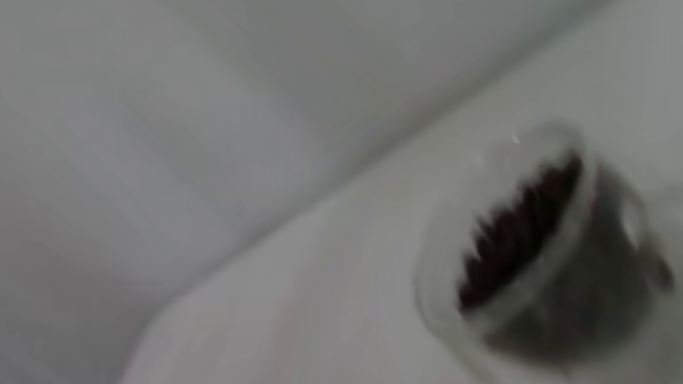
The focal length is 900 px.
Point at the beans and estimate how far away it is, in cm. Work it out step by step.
Position in the image: (514, 228)
Edge pixels: (457, 295), (580, 159)
Size in pixels = √((580 − 457)² + (295 − 159)²) = 183 px
Real size ≈ 6.5 cm
Distance from the camera = focal length × real size / size in pixels = 900 × 6.5 / 183 = 32.0 cm
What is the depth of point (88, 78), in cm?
80.0
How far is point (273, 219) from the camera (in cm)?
82.1
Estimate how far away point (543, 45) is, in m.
0.573
